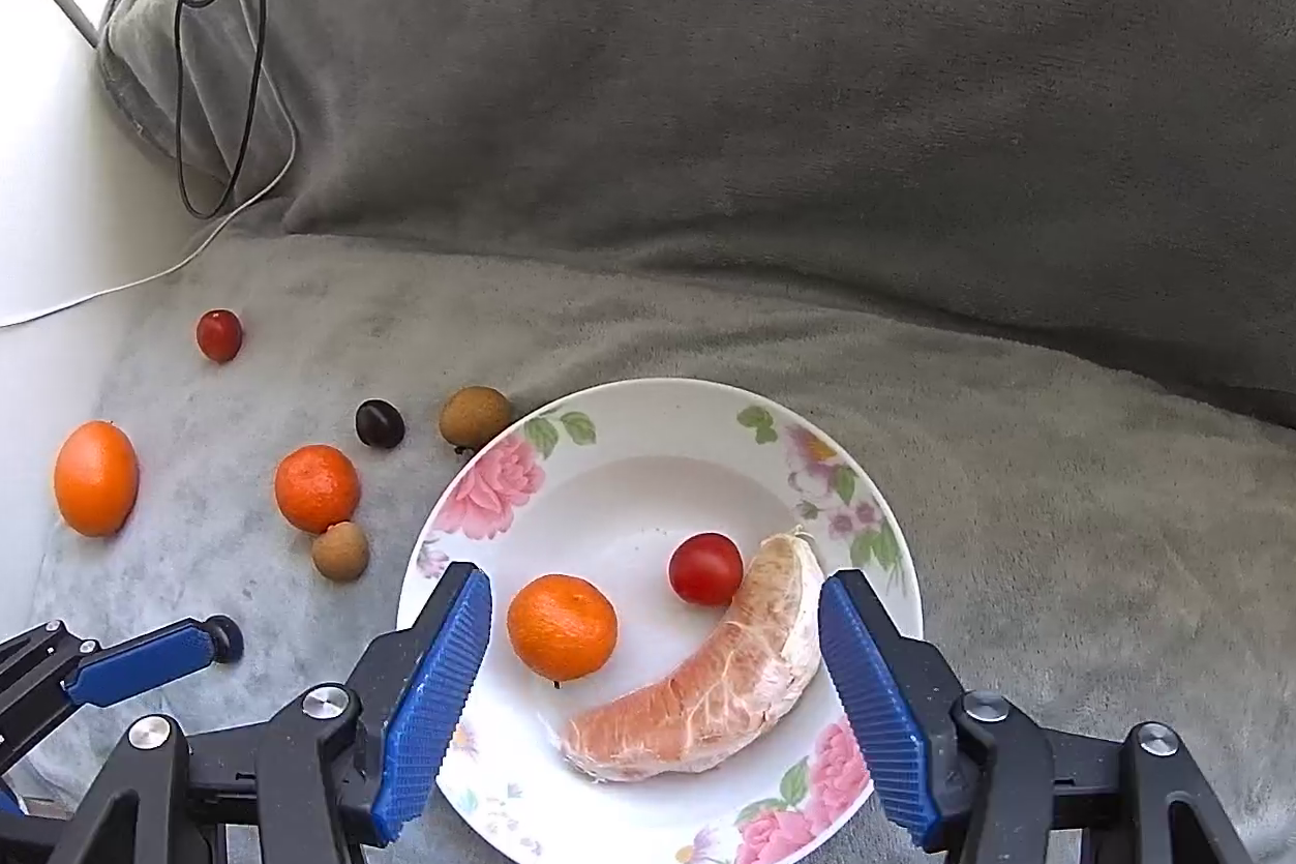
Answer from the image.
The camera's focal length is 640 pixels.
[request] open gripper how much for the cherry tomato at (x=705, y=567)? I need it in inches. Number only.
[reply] 1.0
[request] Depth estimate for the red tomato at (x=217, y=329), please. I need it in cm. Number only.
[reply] 32.5
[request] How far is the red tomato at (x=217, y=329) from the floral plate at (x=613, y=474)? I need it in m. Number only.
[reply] 0.279
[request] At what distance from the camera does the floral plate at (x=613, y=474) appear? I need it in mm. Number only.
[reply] 236
